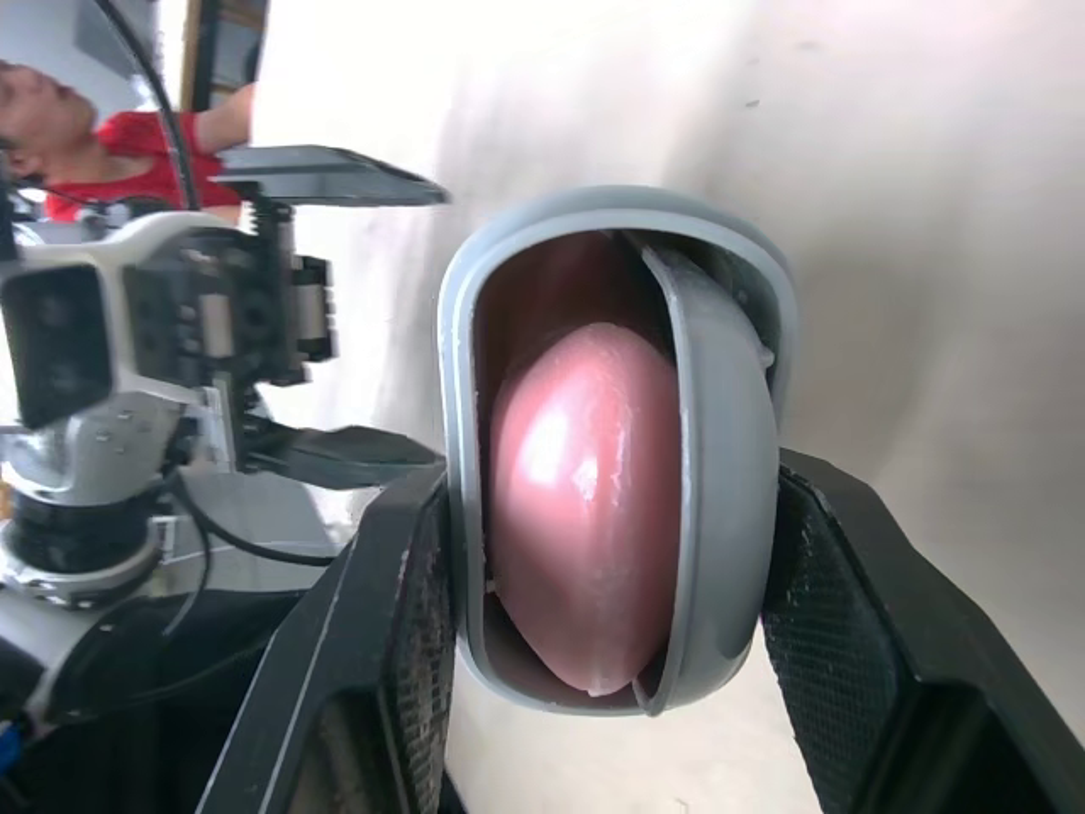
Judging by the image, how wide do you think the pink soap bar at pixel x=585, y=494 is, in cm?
The pink soap bar at pixel x=585, y=494: about 2.2 cm.
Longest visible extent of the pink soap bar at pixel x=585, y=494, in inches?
Estimated 1.6 in.
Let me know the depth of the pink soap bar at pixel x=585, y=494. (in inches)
Looks like 2.6 in.
